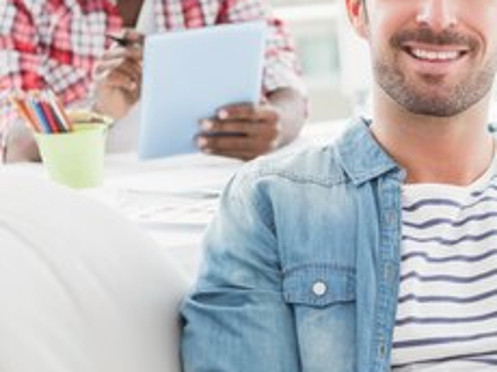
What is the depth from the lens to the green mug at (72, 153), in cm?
245.1
